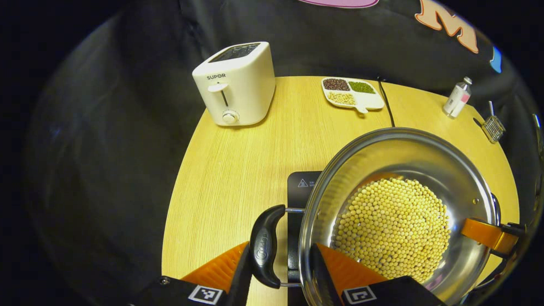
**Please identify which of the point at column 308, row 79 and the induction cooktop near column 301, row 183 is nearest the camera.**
induction cooktop near column 301, row 183

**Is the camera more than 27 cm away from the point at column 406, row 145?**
No

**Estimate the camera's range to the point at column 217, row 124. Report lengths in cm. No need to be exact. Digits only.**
39

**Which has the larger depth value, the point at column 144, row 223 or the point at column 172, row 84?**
point at column 172, row 84

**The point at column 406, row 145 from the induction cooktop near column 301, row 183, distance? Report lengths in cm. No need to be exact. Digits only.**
15

